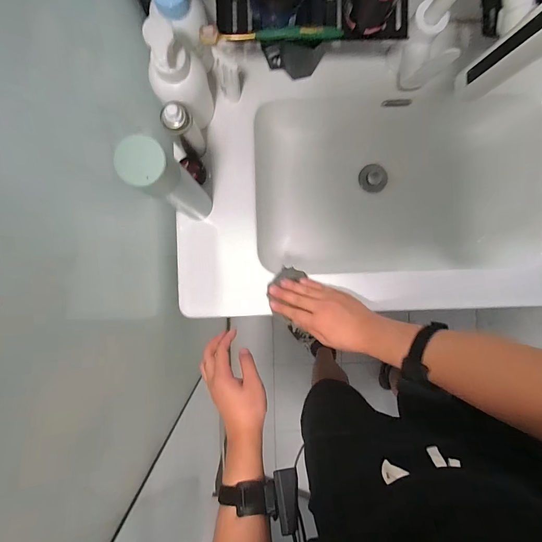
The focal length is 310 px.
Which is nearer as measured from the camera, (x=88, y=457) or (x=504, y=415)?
(x=504, y=415)

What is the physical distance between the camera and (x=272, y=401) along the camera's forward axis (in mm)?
1374

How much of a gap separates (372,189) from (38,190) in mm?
616

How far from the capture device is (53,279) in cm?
41.8

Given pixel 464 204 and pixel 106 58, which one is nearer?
pixel 106 58

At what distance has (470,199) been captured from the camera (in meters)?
0.645

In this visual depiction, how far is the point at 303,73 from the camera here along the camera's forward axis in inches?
21.44

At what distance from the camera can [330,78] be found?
565 mm

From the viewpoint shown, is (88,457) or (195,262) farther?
(195,262)

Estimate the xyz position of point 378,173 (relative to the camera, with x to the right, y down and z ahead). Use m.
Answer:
(0.234, -0.213, 0.679)

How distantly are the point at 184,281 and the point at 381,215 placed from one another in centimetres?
46.9

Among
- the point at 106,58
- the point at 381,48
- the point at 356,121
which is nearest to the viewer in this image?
the point at 106,58

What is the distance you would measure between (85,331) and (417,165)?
69.5 cm

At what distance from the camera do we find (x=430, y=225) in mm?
694

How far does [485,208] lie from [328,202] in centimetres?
31.6

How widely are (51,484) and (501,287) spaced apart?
2.607 feet

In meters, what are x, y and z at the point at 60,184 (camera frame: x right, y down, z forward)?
(-0.290, -0.119, 0.429)

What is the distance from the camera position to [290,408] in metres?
1.360

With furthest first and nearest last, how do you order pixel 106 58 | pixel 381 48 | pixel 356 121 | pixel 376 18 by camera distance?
pixel 356 121, pixel 381 48, pixel 106 58, pixel 376 18

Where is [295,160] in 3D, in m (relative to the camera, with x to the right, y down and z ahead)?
(0.051, -0.231, 0.650)

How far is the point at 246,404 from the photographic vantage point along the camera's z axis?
459mm

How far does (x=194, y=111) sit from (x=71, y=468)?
509mm

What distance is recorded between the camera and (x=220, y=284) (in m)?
0.568
